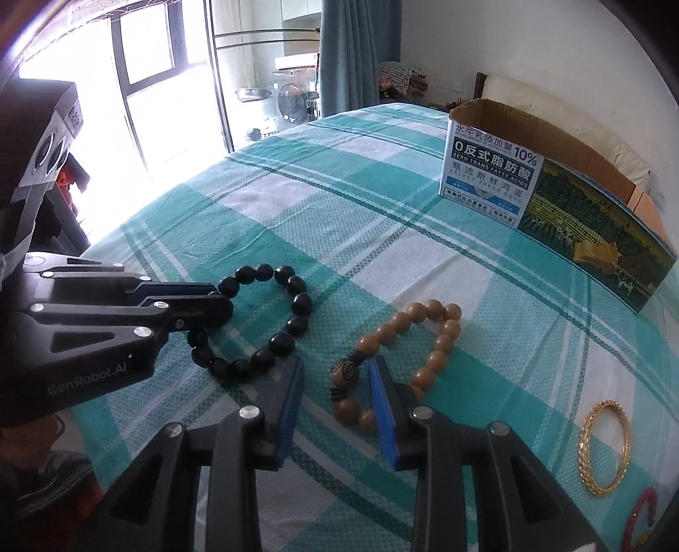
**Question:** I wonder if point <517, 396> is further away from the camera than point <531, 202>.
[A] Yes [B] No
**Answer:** B

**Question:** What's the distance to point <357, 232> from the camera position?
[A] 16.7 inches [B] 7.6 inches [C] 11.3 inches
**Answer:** B

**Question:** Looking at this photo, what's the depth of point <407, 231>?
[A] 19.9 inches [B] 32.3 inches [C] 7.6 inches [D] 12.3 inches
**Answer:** C

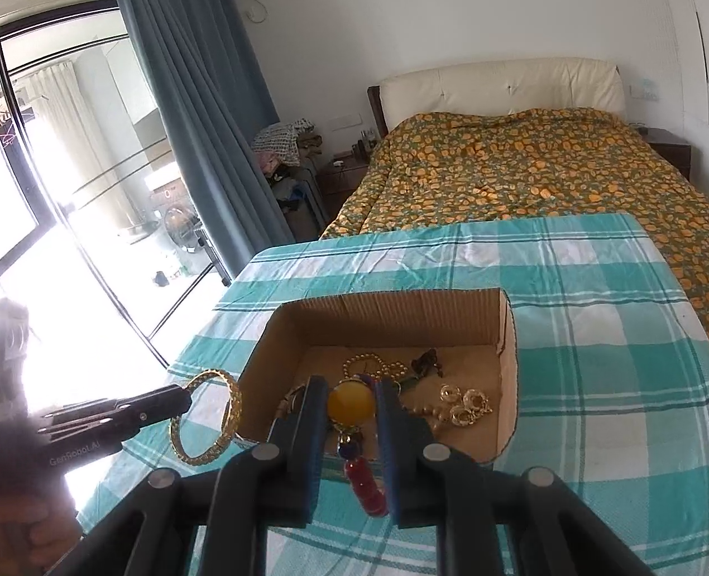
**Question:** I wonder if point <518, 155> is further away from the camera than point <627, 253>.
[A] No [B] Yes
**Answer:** B

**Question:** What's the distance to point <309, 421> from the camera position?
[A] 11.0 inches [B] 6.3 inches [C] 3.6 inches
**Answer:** C

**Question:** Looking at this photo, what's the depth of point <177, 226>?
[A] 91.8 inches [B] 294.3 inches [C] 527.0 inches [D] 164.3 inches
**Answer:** A

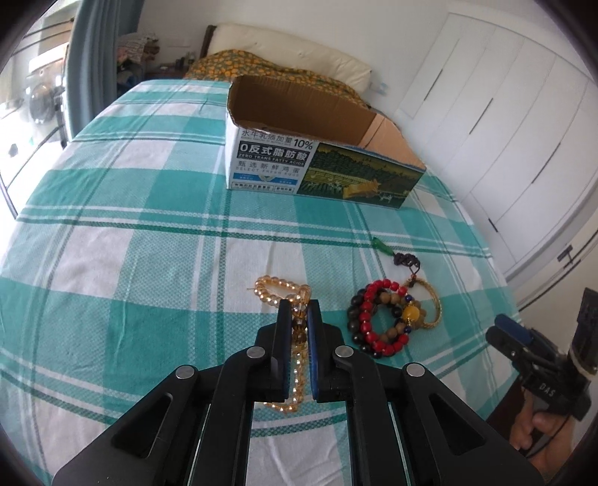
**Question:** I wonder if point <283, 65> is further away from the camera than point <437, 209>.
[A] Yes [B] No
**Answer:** A

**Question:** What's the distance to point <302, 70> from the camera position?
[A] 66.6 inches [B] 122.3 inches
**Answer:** A

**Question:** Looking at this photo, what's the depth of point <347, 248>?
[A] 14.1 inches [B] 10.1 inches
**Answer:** B

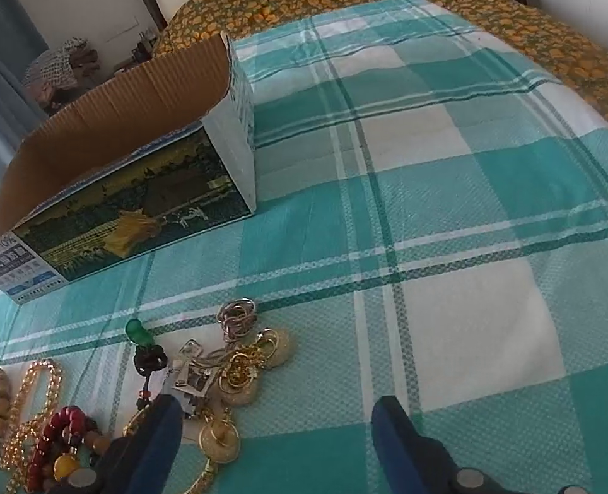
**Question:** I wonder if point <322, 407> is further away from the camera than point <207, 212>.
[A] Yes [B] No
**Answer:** B

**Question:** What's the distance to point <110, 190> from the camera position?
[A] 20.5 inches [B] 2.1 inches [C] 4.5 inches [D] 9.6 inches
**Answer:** D

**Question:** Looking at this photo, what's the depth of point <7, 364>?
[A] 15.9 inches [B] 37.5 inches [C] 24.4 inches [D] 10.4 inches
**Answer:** D

